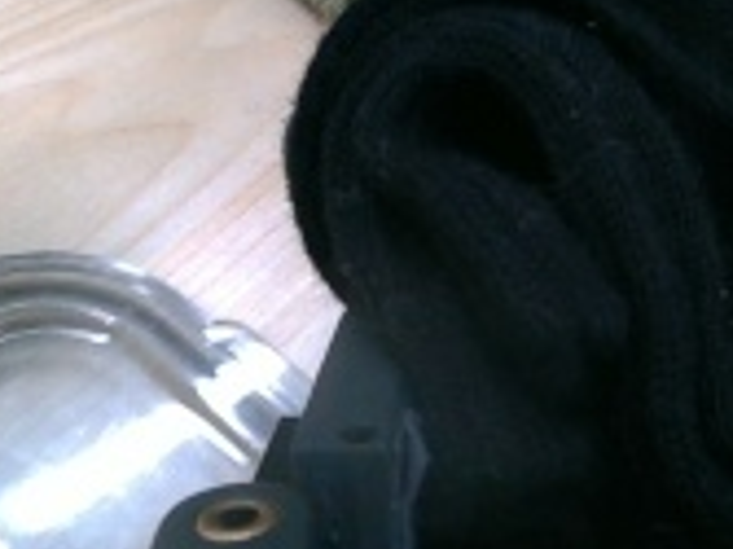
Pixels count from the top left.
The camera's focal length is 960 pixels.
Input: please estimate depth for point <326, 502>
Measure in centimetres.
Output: approx. 7.2 centimetres
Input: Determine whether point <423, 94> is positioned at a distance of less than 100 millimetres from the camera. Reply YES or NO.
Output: YES
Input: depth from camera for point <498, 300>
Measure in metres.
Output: approx. 0.068 metres
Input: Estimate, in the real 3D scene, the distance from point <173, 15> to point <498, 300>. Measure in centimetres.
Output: approx. 16.2 centimetres
